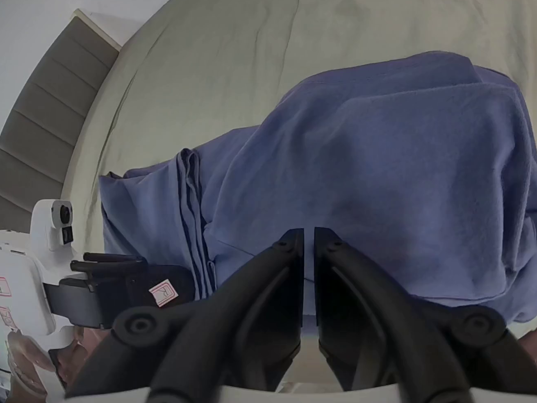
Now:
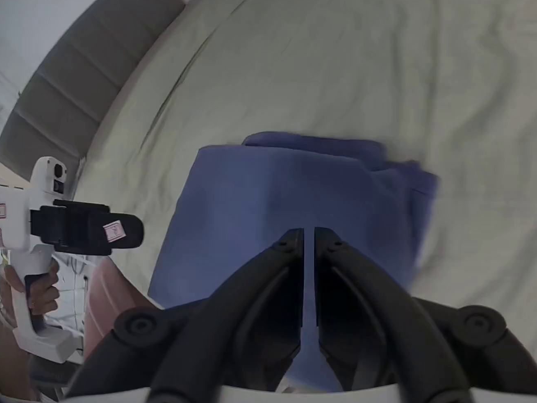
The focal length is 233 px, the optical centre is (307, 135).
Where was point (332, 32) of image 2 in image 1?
[213, 48]
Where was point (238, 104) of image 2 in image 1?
[149, 132]
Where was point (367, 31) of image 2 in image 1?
[239, 37]
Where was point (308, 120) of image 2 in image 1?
[190, 129]
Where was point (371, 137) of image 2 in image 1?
[231, 128]
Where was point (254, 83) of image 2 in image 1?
[159, 110]
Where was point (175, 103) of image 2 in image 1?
[110, 146]
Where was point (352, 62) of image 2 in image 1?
[223, 69]
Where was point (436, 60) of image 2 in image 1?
[289, 42]
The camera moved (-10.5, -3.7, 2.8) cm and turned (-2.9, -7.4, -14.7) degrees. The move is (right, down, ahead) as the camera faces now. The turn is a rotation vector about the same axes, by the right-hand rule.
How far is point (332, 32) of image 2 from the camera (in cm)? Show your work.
Match in image 1: (213, 48)
Lens distortion: too large to triangulate
Depth ≈ 33.1 cm
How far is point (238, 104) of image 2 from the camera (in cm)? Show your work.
Match in image 1: (149, 132)
Lens distortion: too large to triangulate
Depth ≈ 32.5 cm
